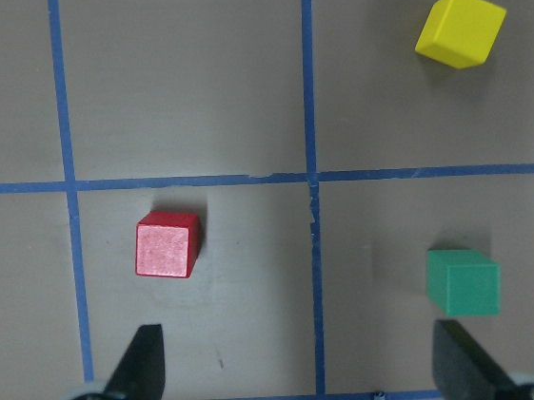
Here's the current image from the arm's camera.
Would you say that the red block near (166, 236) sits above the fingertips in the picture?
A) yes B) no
A

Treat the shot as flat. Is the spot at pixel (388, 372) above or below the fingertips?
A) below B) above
A

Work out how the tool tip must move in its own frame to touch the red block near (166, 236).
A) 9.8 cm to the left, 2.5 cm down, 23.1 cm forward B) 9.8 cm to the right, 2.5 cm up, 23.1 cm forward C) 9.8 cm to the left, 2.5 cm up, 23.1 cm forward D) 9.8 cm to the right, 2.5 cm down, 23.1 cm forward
A

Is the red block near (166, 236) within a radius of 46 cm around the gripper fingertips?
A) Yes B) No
A

